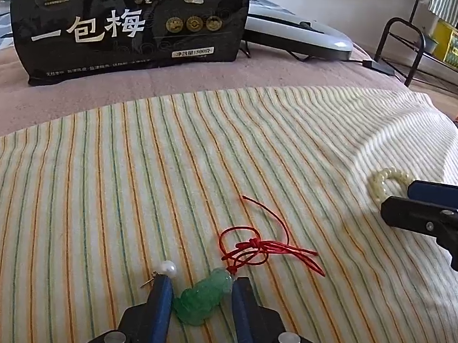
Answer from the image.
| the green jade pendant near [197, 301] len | 2.9 cm |
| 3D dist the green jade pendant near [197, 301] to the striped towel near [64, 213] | 8.4 cm |
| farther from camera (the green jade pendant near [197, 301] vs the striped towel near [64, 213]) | The striped towel |
